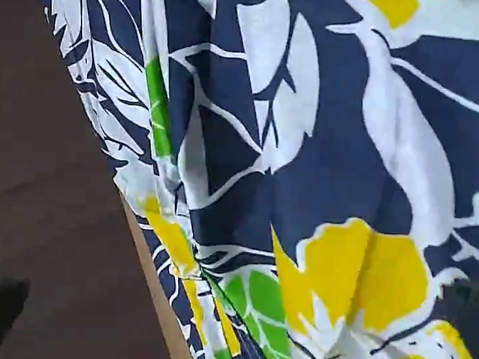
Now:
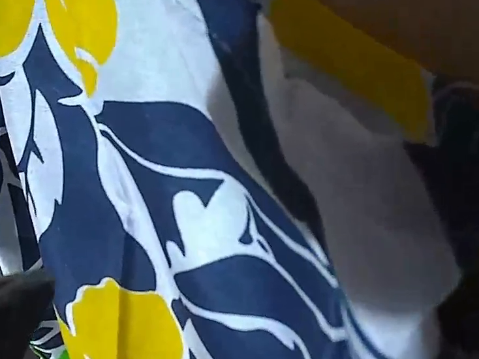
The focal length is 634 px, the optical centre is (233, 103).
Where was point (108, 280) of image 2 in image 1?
[356, 221]
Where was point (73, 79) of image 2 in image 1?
[353, 5]
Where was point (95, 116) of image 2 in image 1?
[390, 49]
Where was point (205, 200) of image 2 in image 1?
out of view
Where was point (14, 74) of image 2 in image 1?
out of view
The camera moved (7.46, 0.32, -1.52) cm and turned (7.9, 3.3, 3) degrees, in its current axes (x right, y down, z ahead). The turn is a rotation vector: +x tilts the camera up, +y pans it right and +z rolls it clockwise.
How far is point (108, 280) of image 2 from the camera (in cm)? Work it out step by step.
In image 1: (356, 221)
Lens distortion: small
With the camera's turn undone = (356, 221) rotated by (-7.9, -3.3, -3) degrees = (331, 307)
Shift in x = 331 − 108 = 223 px
Pixels from centre = 331 − 233 = 98 px
Depth = (focal length × move right − pixels from centre × move ahead) ÷ shift = (634 × 7.46 − 98 × (-1.52)) ÷ 223 = (4729.64 − (-148.96)) ÷ 223 = 4878.6 ÷ 223 = 21.9 cm
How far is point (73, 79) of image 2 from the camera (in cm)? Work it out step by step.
In image 1: (353, 5)
Lens distortion: small
With the camera's turn undone = (353, 5) rotated by (-7.9, -3.3, -3) degrees = (311, 89)
Shift in x = 311 − 73 = 238 px
Pixels from centre = 311 − 233 = 78 px
Depth = (focal length × move right − pixels from centre × move ahead) ÷ shift = (634 × 7.46 − 78 × (-1.52)) ÷ 238 = (4729.64 − (-118.56)) ÷ 238 = 4848.2 ÷ 238 = 20.4 cm
